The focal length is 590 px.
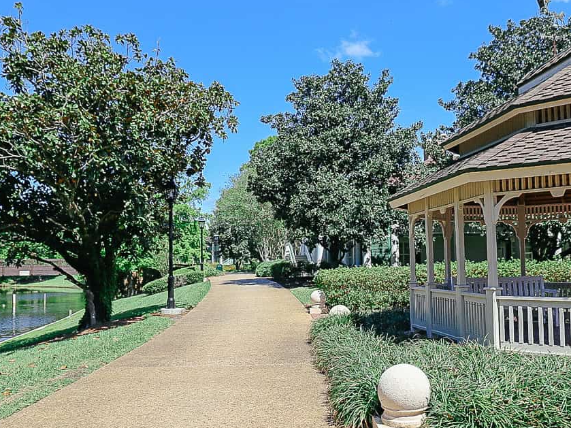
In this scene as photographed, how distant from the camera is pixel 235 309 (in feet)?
68.8

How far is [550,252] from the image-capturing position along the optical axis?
24.9 meters

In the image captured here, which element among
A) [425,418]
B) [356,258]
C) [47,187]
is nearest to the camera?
[425,418]

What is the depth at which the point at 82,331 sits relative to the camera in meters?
17.7

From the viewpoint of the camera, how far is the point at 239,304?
23.1m

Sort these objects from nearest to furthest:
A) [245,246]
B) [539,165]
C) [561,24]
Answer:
1. [539,165]
2. [561,24]
3. [245,246]

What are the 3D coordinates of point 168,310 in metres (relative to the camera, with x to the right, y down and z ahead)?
(-3.95, 3.28, 20.10)

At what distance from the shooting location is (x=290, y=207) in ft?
98.9

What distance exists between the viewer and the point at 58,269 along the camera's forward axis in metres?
19.6

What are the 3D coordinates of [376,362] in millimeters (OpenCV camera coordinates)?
(1173, 1907, 7544)

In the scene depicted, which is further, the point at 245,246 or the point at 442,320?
the point at 245,246

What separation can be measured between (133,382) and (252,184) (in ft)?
82.1

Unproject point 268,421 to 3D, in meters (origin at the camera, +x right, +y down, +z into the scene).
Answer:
(-0.20, 2.44, 6.91)

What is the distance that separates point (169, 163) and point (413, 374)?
472 inches

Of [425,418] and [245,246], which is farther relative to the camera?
[245,246]

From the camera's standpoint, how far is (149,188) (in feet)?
54.8

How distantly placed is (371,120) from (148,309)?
49.6 feet

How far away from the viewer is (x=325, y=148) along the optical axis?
29.7m

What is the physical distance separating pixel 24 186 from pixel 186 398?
1055 centimetres

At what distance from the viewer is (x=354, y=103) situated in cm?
3143

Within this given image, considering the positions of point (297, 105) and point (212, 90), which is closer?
point (212, 90)

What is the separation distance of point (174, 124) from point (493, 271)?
10.6m

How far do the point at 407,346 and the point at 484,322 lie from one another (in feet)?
4.06
